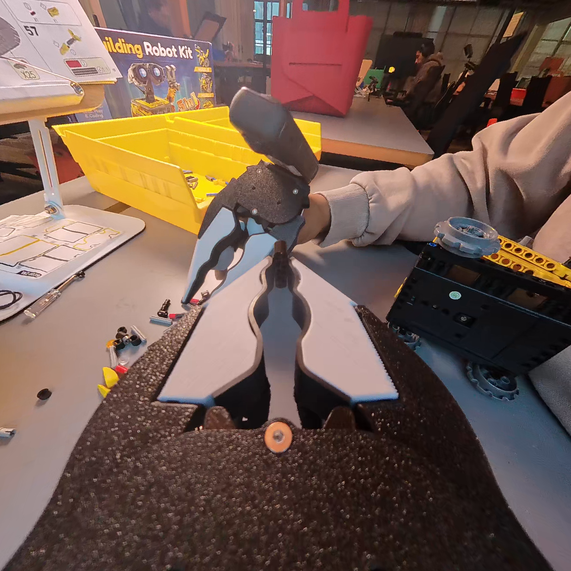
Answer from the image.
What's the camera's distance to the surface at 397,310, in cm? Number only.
21.7
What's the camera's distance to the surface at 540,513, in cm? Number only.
15.6
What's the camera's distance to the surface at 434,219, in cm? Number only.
32.8
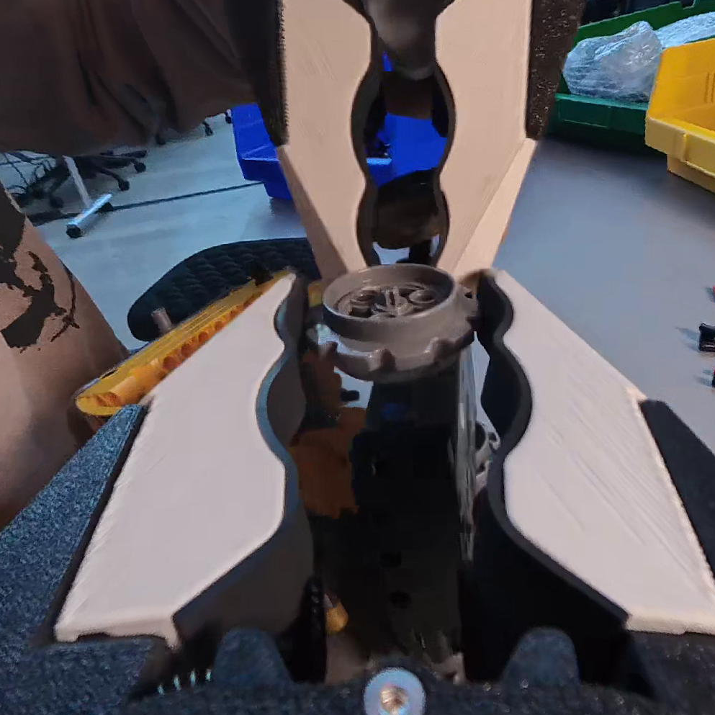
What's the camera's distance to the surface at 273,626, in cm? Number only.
7.7
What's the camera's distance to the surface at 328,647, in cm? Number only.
19.7
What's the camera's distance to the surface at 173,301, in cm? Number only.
42.8
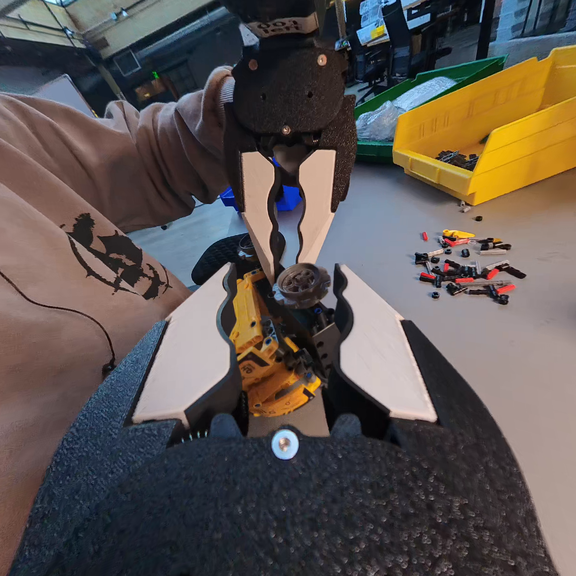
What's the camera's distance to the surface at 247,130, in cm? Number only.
16.8
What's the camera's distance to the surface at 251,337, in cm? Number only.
16.7
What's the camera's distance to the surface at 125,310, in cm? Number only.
26.3
